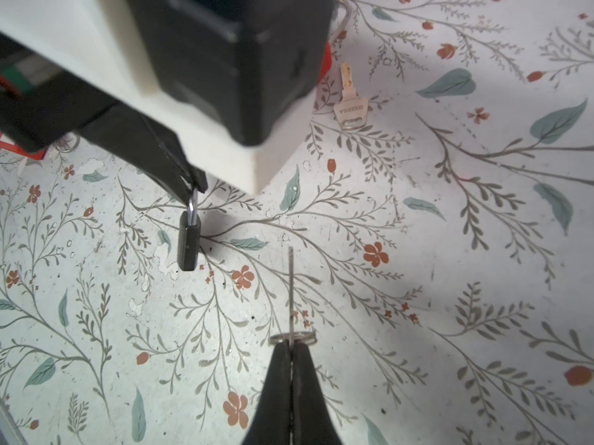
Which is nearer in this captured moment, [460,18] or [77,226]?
[460,18]

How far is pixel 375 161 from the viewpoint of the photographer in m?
0.165

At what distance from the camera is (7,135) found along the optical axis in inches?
2.91

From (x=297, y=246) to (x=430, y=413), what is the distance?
4.26 inches

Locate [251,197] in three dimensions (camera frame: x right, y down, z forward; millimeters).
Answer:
(-34, -17, 182)

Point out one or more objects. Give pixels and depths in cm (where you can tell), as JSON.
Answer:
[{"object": "table sheet", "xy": [479, 270], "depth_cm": 13.9}, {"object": "thin metal key", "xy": [290, 293], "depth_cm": 15.9}, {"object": "wire split ring", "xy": [293, 336]}]

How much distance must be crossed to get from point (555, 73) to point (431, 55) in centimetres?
6.9

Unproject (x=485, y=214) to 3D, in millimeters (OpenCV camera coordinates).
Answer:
(106, -4, 143)

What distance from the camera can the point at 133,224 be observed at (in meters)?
0.205

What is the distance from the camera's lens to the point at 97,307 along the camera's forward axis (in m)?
0.197

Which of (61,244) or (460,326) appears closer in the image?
(460,326)

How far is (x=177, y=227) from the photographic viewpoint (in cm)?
19.3

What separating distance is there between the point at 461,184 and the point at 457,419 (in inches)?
4.59

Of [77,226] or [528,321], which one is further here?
[77,226]

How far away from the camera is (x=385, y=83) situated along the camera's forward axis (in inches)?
6.85

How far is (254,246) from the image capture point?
17.4cm

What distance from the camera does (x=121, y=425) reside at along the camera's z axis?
0.172m
